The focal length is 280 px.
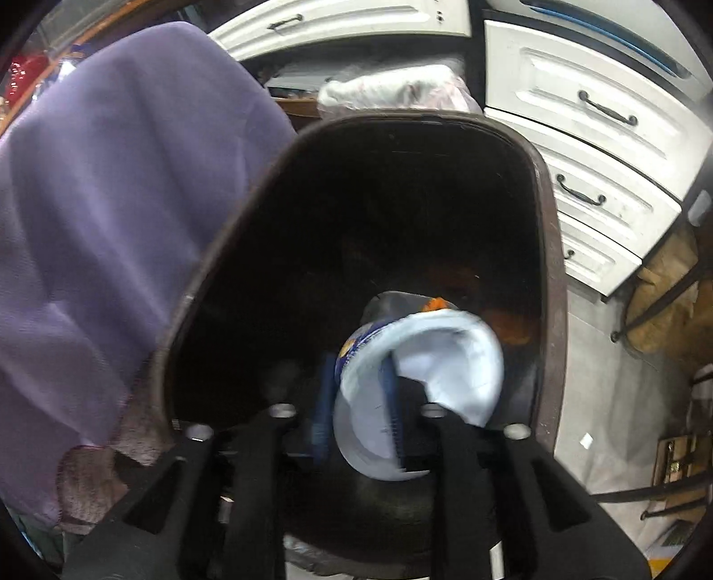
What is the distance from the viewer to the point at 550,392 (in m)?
0.086

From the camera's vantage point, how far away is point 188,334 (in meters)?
0.146

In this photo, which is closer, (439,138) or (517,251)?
(517,251)

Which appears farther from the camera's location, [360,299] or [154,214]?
[360,299]

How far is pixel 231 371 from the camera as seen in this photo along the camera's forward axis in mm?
185

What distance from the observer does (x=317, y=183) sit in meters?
0.244

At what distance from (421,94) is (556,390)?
19.85 inches

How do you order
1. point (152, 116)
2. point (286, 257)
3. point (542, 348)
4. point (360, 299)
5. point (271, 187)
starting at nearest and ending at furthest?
point (542, 348) → point (152, 116) → point (271, 187) → point (286, 257) → point (360, 299)

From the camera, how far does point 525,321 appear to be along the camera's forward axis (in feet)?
0.435

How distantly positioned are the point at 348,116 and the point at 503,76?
0.326m

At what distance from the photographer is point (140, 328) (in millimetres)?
125

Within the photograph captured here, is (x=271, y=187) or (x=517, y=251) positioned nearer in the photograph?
(x=517, y=251)

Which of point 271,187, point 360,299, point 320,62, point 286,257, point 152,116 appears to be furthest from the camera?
point 320,62

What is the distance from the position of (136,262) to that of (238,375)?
0.114m

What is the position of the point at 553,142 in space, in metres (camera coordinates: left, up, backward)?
(-0.342, 0.256, -0.336)

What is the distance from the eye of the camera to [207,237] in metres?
0.197

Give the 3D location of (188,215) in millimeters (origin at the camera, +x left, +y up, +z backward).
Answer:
(127, 56, -175)

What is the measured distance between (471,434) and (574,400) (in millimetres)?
675

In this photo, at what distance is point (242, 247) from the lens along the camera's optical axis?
184 mm

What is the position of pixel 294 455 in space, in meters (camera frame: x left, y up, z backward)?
(0.018, -0.047, -0.067)

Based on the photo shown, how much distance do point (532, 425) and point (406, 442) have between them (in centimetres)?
5.7

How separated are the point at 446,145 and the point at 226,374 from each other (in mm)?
255

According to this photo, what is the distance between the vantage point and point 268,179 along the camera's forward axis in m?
0.193
